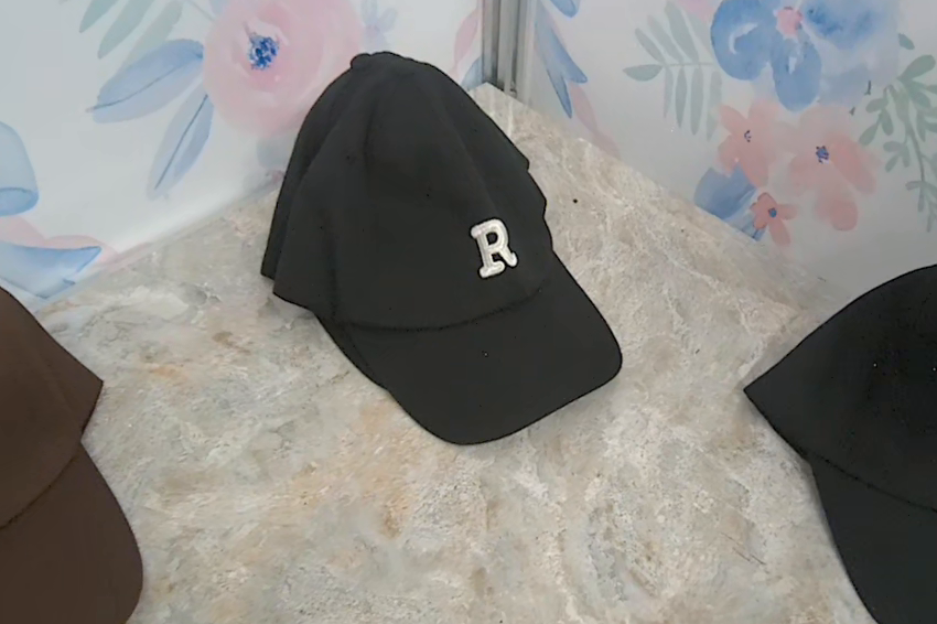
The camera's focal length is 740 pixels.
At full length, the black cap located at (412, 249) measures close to 259 millimeters.
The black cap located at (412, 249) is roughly 165 millimeters across.
